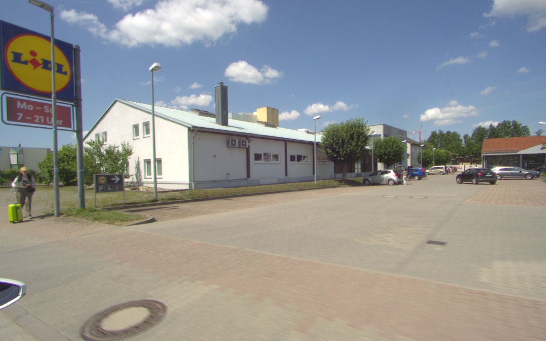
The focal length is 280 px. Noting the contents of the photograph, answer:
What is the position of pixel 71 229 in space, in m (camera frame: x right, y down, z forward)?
(-5.07, 1.30, 7.02)

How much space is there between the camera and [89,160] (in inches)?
812

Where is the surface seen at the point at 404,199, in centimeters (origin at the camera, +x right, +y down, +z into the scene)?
(617, 106, 1314)

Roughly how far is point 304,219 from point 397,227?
2477mm

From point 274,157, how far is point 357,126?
882cm

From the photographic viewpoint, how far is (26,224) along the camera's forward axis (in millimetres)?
7807

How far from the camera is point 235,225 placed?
7.32 meters

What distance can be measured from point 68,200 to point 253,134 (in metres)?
12.4

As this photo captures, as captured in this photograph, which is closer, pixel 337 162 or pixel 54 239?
pixel 54 239

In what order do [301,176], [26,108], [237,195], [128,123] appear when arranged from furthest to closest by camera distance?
[301,176] → [128,123] → [237,195] → [26,108]

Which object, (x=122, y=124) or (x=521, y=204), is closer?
(x=521, y=204)

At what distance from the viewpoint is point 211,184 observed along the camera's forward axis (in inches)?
751

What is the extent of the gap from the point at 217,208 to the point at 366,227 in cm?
634

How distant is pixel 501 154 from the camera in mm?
46398

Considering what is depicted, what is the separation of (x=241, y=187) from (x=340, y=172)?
19540 mm

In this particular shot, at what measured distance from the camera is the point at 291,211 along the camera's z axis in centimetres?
971

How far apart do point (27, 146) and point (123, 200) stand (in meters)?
79.1

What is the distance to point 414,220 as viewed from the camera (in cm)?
765

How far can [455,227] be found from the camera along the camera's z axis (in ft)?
21.9

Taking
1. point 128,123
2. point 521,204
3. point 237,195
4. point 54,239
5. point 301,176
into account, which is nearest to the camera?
point 54,239

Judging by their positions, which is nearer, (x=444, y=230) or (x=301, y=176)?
(x=444, y=230)

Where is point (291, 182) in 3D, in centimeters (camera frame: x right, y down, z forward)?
(162, 61, 2515)

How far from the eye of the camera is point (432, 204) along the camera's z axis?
10.8m
